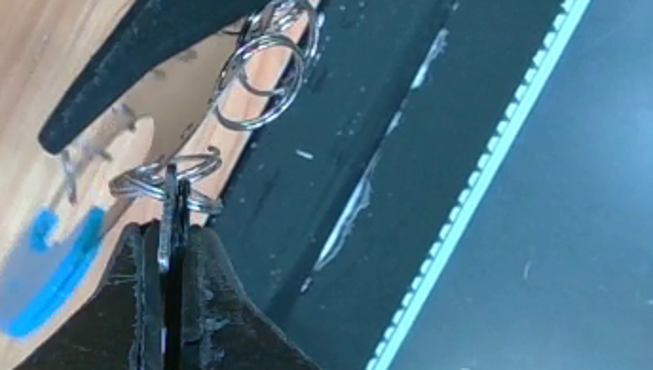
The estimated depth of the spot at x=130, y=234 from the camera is 0.14 m.
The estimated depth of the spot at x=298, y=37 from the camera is 0.43 m.
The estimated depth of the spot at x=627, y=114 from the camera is 0.49 m.
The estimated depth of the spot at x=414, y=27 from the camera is 0.45 m.
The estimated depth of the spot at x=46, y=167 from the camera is 0.41 m.
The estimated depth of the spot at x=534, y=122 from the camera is 0.48 m.
